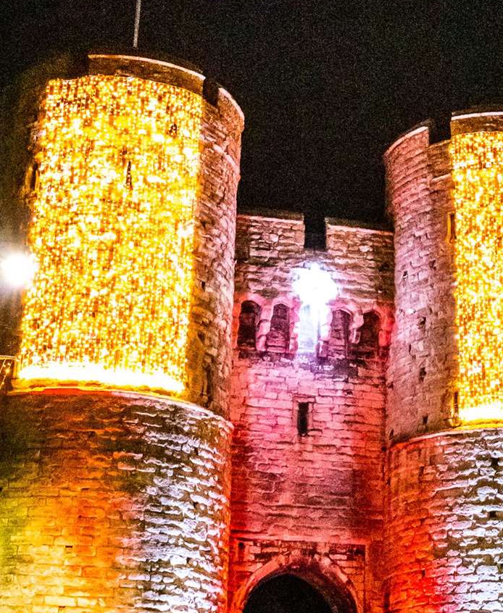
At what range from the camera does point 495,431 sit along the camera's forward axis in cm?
1845

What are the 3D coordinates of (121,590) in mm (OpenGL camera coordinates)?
(-1834, -3999, -16399)

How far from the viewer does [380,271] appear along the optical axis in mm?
21419

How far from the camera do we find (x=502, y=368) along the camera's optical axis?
18.9m

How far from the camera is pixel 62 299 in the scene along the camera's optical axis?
1776 centimetres

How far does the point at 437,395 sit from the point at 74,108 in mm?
7558

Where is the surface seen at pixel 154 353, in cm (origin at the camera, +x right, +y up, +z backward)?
(-147, -72, -1779)

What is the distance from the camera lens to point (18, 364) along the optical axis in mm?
17636

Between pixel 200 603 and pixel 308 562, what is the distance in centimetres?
319

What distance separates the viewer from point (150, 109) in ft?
62.0

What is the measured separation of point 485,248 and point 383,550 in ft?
18.1

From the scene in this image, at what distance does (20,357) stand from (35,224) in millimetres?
2142

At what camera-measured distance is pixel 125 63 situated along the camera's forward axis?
749 inches

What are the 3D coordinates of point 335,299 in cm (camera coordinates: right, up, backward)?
(153, 12, -2103)

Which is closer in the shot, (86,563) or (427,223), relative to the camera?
(86,563)

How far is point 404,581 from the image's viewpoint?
19010 mm

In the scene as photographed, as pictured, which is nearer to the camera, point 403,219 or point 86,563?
point 86,563

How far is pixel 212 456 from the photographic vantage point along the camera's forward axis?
18.2m

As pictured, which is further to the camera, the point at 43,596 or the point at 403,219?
the point at 403,219

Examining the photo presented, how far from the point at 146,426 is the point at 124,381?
2.64 ft

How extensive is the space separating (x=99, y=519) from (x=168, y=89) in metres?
7.07
